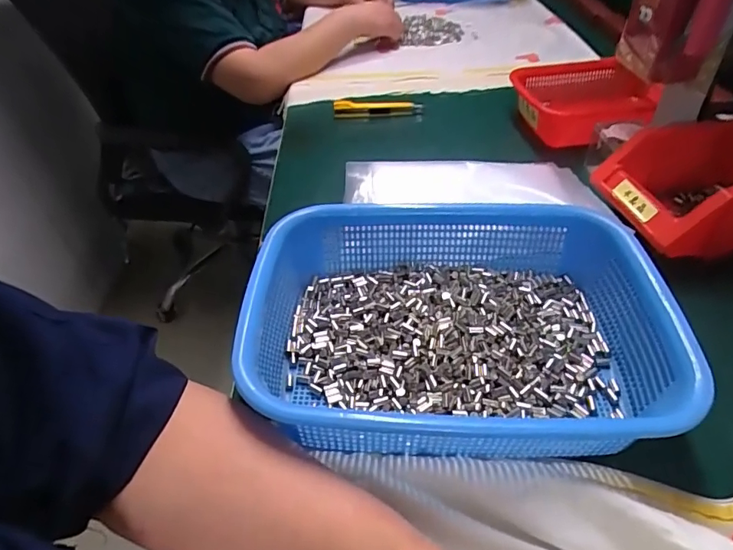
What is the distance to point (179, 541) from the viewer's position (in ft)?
0.868

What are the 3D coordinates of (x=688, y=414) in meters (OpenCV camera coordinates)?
(0.175, 0.075, 0.267)

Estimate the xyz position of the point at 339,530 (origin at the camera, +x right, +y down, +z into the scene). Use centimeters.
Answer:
(-1.3, 12.6, 24.3)

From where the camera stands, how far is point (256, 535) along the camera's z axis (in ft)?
0.832

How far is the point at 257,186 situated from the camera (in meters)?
1.061

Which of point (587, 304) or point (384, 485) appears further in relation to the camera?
point (587, 304)

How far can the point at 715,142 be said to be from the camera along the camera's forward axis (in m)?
0.493

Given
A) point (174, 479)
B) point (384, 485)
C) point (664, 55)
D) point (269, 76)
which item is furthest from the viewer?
point (269, 76)

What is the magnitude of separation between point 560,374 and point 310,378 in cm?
18.4

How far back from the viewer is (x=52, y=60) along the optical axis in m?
0.904

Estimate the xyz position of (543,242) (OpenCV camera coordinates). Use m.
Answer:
(0.151, -0.028, 0.421)

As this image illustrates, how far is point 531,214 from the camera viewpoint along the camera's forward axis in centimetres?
40.9

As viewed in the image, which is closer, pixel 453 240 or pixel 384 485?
pixel 384 485

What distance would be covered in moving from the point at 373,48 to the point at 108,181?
0.658 m

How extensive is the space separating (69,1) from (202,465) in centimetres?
91.2

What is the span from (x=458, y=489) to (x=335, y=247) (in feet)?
0.728

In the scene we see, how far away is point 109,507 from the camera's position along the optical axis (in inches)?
10.81

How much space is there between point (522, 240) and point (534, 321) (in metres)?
0.074

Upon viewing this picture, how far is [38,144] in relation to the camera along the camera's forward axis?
1.144 metres

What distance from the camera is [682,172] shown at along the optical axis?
0.496m

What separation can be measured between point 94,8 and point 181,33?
19.0 centimetres

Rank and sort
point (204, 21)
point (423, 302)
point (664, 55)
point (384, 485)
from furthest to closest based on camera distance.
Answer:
1. point (204, 21)
2. point (664, 55)
3. point (423, 302)
4. point (384, 485)

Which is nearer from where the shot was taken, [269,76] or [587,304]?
[587,304]
